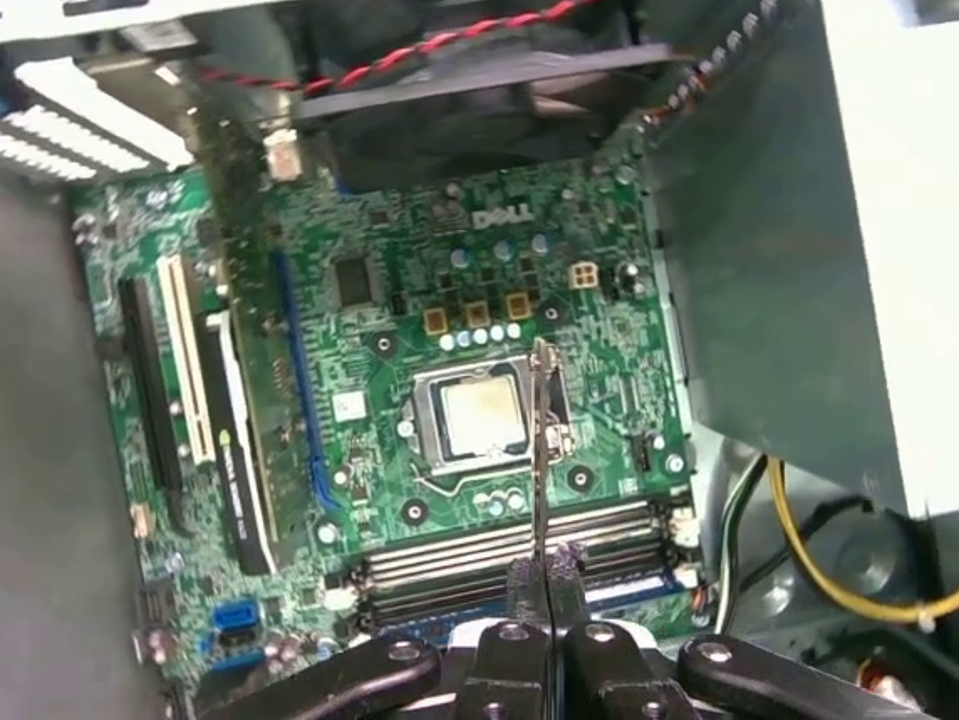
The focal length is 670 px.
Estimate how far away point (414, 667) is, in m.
0.101
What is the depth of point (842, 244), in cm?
16.9
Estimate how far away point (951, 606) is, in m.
0.237
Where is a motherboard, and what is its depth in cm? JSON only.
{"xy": [316, 346], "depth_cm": 28.9}
